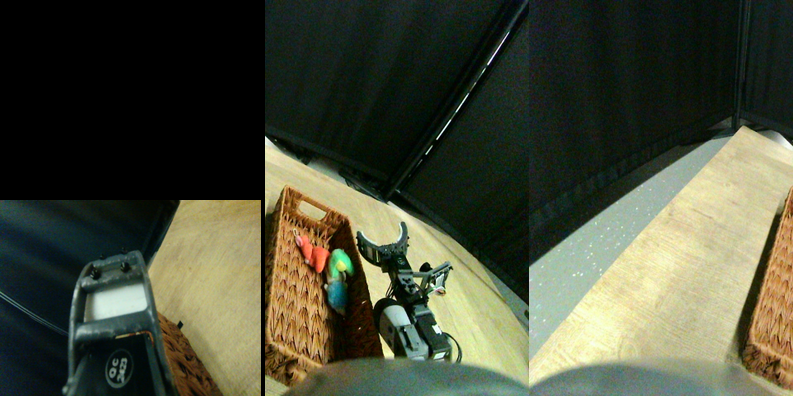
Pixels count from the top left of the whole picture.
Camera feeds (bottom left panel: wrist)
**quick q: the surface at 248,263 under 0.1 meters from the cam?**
No

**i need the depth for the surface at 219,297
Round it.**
Around 0.19 meters

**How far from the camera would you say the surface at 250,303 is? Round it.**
Around 0.14 meters

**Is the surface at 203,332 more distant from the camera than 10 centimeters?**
Yes

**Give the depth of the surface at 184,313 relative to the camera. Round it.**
Around 0.26 meters

